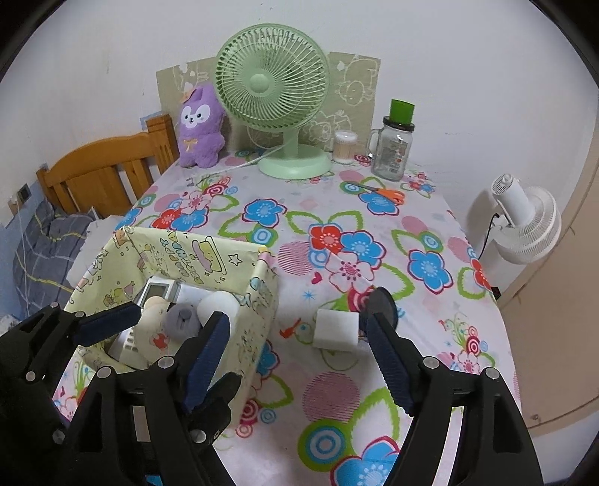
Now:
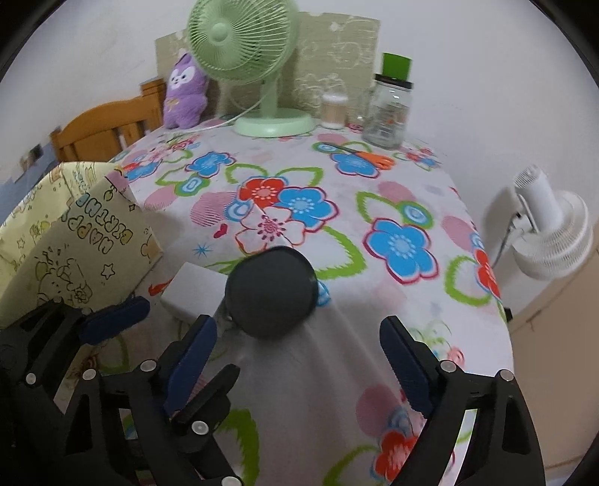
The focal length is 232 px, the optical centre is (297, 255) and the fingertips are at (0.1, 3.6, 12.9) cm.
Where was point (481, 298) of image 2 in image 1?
[480, 293]
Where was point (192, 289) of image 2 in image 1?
[336, 327]
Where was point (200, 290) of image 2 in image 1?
[342, 326]
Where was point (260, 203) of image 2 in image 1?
[332, 250]
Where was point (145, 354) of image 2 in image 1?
[304, 382]
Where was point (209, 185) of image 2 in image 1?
[278, 235]
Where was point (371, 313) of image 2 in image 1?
[425, 315]
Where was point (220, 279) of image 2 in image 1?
[351, 316]
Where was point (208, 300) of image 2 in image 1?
[350, 331]
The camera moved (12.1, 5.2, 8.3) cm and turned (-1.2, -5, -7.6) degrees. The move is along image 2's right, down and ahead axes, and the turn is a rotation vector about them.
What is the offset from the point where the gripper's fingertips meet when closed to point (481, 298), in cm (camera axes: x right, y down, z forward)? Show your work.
Same point in image 1: (480, 293)
Lens distortion: too large to triangulate
Depth ≈ 17.3 cm
Right of the camera ≈ 18.2 cm
Down from the camera ≈ 4.2 cm
Offset = (right, down, depth) − fingertips = (18.2, 4.2, 17.3) − (0.1, 3.6, 12.9) = (18.1, 0.6, 4.4) cm
Between the fingers? no
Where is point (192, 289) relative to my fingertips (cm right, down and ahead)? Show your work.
Same point in image 1: (336, 327)
Lens distortion: small
Without the rotation = (336, 327) rotated by (1.2, 5, 7.6) degrees = (347, 329)
Parallax in x = 347 − 192 = 155 px
Pixels from centre = 347 − 297 = 50 px
Depth = (focal length × move right − pixels from centre × move ahead) / parallax = (232 × 12.1 − 50 × 8.3) / 155 = (2807.2 − 415) / 155 = 2392.2 / 155 = 15.4 cm
Right of the camera ≈ -7.7 cm
Down from the camera ≈ 2.4 cm
Offset = (right, down, depth) − fingertips = (-7.7, 2.4, 15.4) − (0.1, 3.6, 12.9) = (-7.8, -1.2, 2.5) cm
Between the fingers? no
